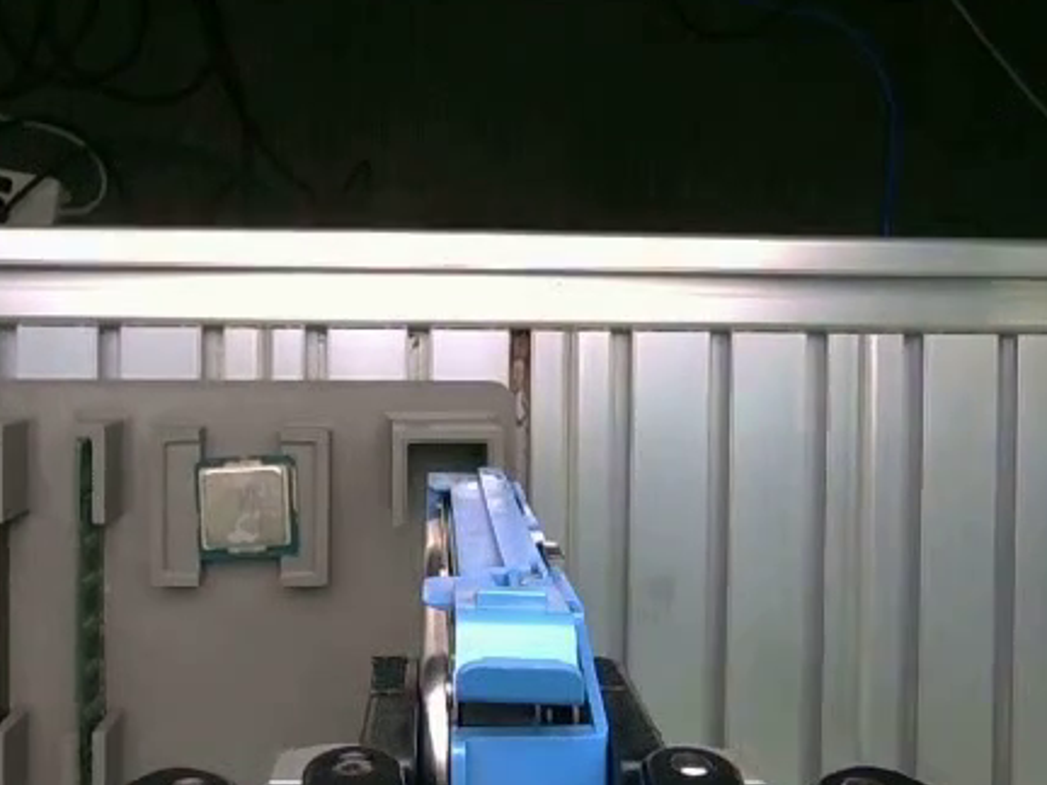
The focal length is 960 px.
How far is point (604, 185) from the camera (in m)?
1.21
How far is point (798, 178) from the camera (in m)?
1.23
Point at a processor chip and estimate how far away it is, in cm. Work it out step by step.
Position in the image: (245, 495)
Edges: (245, 459), (248, 556)
Apparent size = √((248 - 245)² + (556 - 459)²) = 97 px
Physical size ≈ 3.6 cm
Distance = focal length · physical size / apparent size = 960 · 3.6 / 97 = 35.6 cm
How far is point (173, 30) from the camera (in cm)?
117.5
